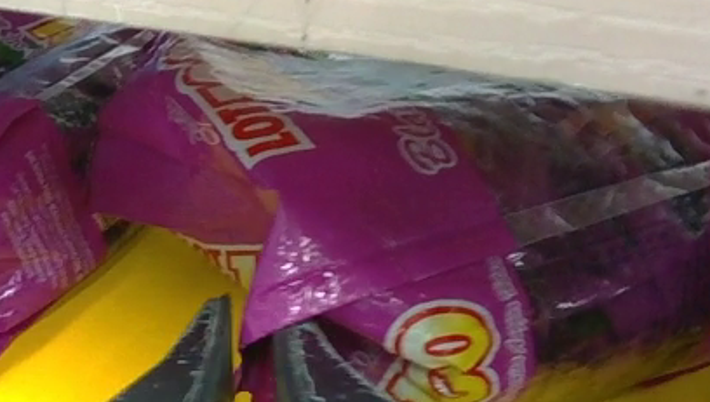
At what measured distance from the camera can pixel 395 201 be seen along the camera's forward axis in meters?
0.14

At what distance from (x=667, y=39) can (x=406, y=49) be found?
23mm

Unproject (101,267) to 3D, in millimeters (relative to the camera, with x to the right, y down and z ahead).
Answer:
(-81, 21, 230)

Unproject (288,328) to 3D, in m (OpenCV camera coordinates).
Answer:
(-0.011, 0.021, 0.120)

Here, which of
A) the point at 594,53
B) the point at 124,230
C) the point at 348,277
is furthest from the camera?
the point at 124,230

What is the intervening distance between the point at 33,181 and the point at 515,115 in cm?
12.5

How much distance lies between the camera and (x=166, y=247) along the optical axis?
0.24 m

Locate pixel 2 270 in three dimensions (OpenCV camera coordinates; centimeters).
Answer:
(-9.4, 1.9, 19.0)

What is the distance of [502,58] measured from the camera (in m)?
0.07

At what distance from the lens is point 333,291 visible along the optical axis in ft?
0.41

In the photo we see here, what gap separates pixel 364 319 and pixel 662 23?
0.07 m

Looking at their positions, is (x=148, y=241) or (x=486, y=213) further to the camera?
(x=148, y=241)

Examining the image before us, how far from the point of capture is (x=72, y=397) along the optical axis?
18.9 cm

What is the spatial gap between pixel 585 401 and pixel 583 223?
4.1 cm

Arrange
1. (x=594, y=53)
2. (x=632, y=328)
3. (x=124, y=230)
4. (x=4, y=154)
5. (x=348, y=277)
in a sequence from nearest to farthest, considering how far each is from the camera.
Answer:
(x=594, y=53) < (x=348, y=277) < (x=632, y=328) < (x=4, y=154) < (x=124, y=230)

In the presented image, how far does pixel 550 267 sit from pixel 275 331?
5.6cm

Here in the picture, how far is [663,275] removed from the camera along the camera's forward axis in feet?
0.52

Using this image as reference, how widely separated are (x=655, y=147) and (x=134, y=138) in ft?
0.38

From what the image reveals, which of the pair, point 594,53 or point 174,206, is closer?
point 594,53

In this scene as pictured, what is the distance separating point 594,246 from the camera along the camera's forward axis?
0.496 feet

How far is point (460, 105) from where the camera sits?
6.19 inches

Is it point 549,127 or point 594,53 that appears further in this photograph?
point 549,127

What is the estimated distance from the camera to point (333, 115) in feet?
0.47
